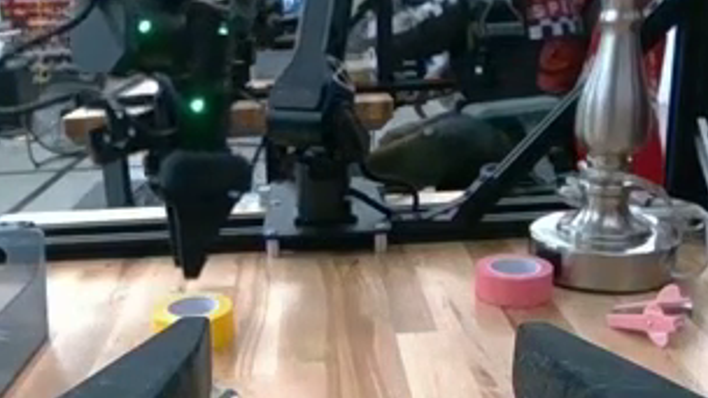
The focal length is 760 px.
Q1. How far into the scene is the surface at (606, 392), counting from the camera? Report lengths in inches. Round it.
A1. ~3 inches

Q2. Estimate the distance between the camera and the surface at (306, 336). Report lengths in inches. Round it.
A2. ~24 inches

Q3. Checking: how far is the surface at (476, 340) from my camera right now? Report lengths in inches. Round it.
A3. ~23 inches

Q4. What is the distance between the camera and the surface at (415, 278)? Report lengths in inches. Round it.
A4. ~28 inches

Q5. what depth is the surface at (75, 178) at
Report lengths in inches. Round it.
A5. ~148 inches

